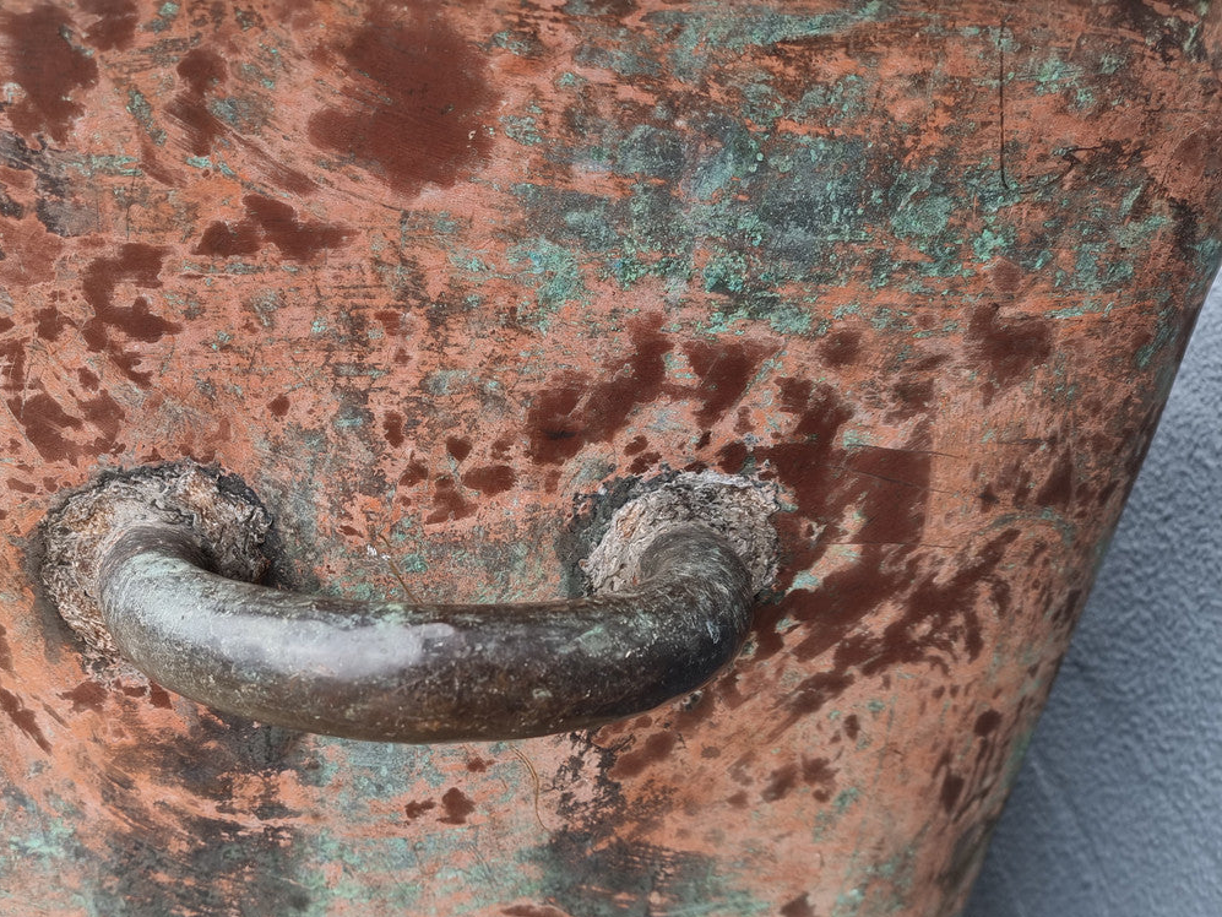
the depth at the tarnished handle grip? 0.462 m
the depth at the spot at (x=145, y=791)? 0.601 m
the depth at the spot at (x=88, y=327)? 0.505 m
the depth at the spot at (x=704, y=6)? 0.459 m
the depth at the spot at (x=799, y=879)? 0.641 m
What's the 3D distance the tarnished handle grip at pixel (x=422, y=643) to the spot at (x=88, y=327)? 0.127 m
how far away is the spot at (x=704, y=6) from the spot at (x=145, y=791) 0.292 m
